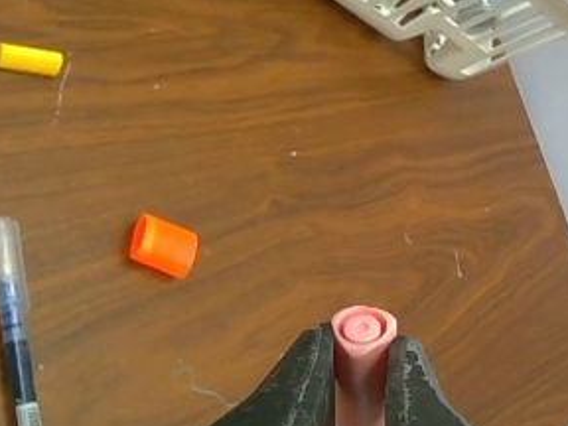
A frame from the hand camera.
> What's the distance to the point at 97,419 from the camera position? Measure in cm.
37.4
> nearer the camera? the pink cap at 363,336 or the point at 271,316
pink cap at 363,336
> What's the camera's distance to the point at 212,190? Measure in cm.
46.5
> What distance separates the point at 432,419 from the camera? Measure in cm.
9.6
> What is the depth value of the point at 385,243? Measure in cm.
56.0
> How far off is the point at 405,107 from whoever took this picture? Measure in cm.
63.1
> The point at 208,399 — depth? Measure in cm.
41.7
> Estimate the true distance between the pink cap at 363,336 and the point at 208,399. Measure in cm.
29.8
